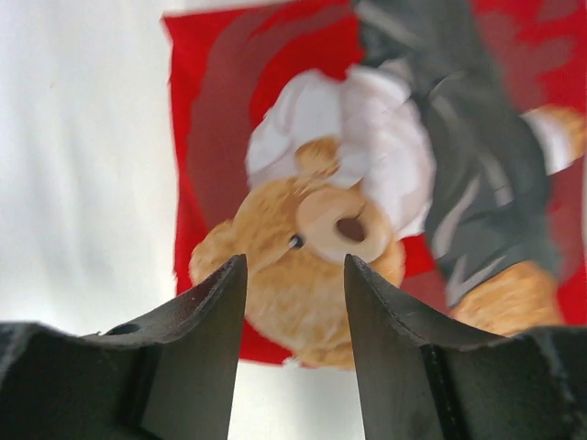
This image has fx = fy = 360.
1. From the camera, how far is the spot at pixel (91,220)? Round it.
35 centimetres
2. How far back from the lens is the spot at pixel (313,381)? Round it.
31 centimetres
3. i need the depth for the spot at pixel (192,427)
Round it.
8 centimetres
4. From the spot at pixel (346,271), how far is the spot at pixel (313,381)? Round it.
20 centimetres
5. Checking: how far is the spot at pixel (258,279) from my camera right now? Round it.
22 centimetres
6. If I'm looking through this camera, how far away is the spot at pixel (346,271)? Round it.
15 centimetres
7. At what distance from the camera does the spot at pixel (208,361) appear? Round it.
9 centimetres
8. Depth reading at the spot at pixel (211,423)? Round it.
9 centimetres
